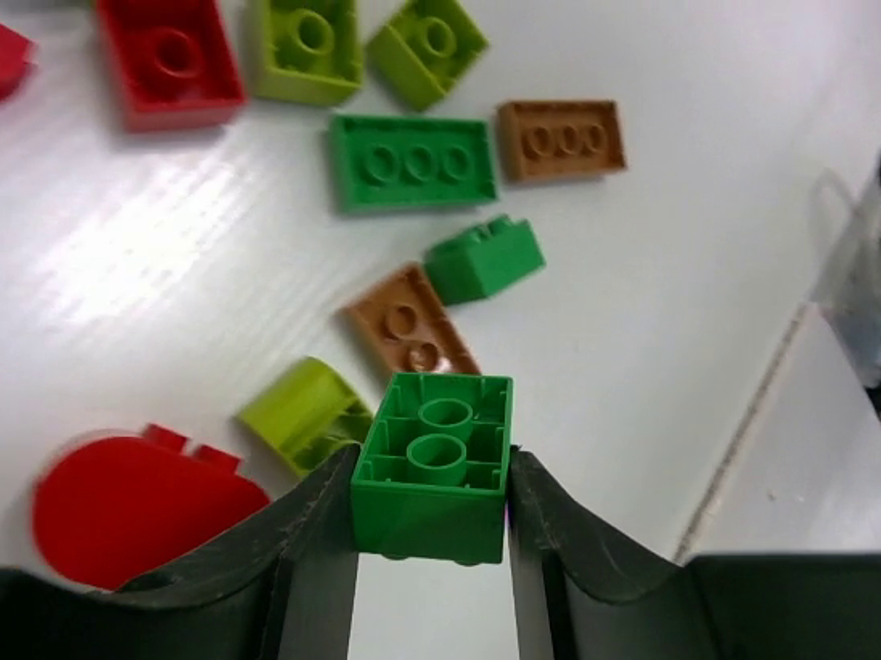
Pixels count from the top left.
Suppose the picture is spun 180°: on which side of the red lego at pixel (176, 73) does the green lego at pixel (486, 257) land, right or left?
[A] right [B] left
[B]

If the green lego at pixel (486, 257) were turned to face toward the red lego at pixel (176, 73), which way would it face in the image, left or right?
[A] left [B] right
[A]

